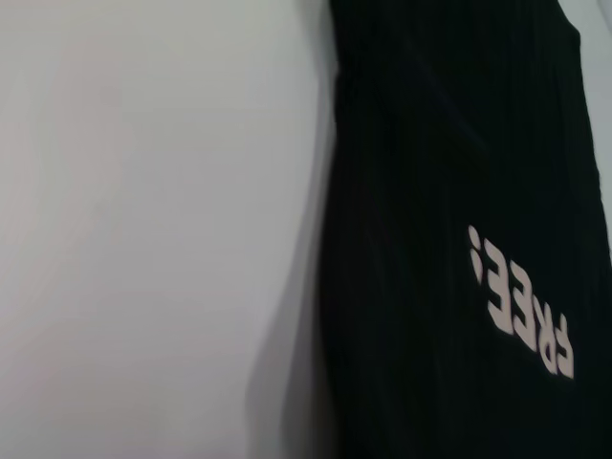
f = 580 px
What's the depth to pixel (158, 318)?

15.7 centimeters

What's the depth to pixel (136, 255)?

15.7 centimeters

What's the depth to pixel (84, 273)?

14.4 centimeters

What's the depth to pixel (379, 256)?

23.6 centimeters

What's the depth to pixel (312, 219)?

22.3 centimeters

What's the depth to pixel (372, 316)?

22.6 centimeters

